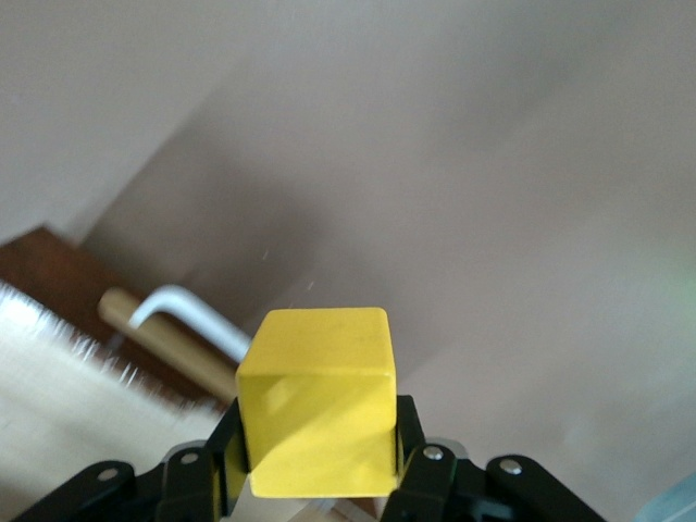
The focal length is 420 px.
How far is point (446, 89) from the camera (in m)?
0.371
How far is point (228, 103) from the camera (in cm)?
35.7
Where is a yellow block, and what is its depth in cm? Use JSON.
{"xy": [318, 372], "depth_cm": 12.8}
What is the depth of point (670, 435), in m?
0.582
